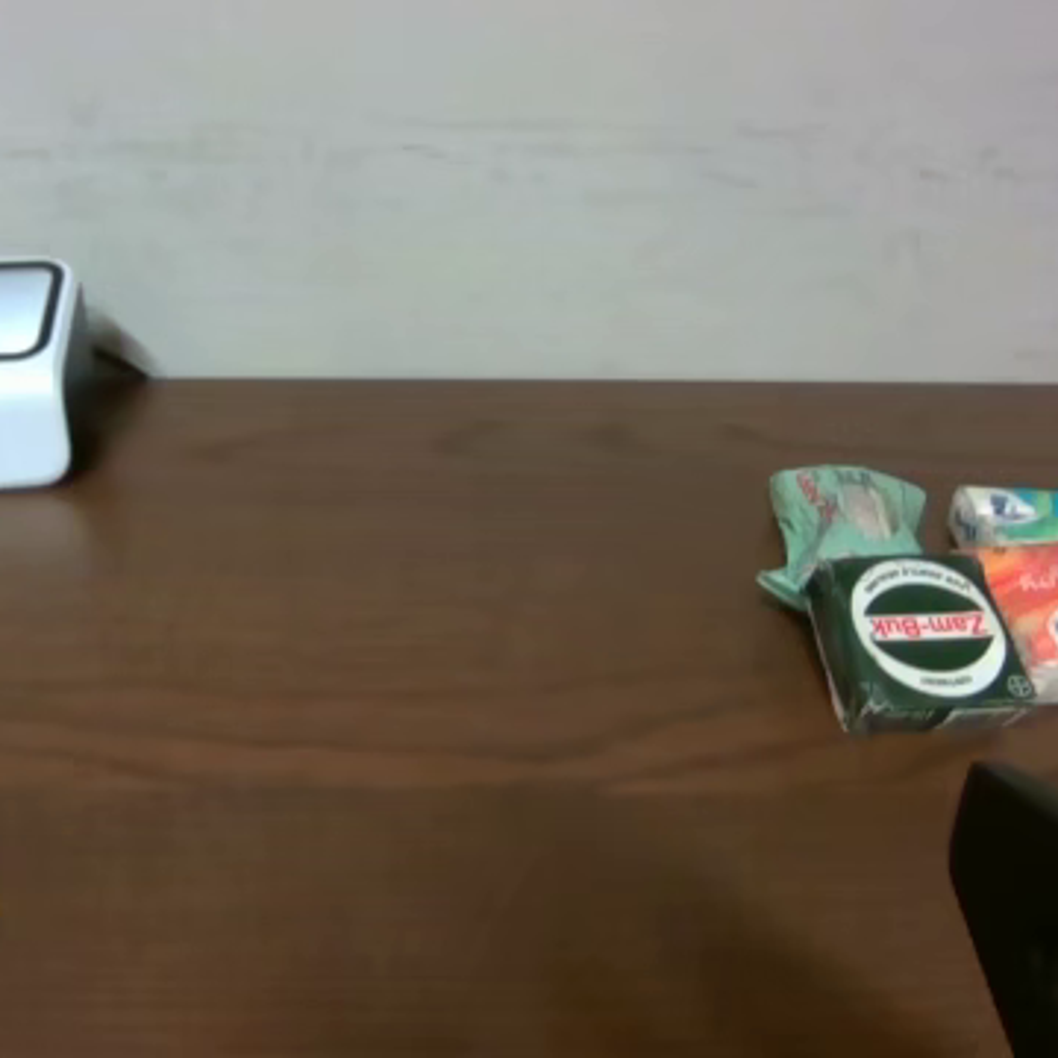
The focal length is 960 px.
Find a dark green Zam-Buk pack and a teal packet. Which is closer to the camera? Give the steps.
Dark green Zam-Buk pack: pixel (924, 665), depth ≈ 33.5 cm
Teal packet: pixel (850, 509), depth ≈ 41.7 cm
Compare the depths: 33.5 < 41.7
Closer to the camera: dark green Zam-Buk pack
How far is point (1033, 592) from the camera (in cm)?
37.0
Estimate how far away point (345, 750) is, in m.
0.336
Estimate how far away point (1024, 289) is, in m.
0.580
